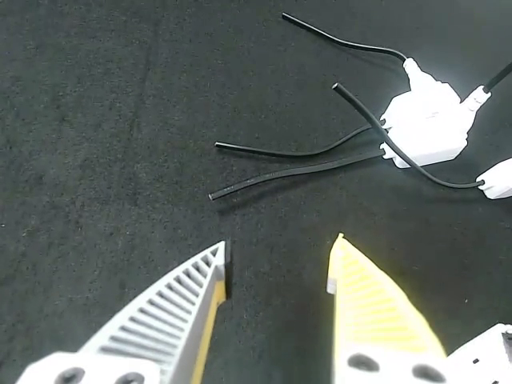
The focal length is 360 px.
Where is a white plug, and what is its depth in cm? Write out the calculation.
Location: (497, 179)
Edges: (494, 166), (494, 198)
Apparent span = 198 − 166 = 32 px
Physical span ≈ 2.3 cm
Distance = focal length × physical span ÷ apparent span = 360 × 2.3 ÷ 32 = 25.9 cm
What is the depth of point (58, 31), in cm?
30.9
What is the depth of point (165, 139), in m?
0.263
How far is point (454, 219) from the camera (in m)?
0.250
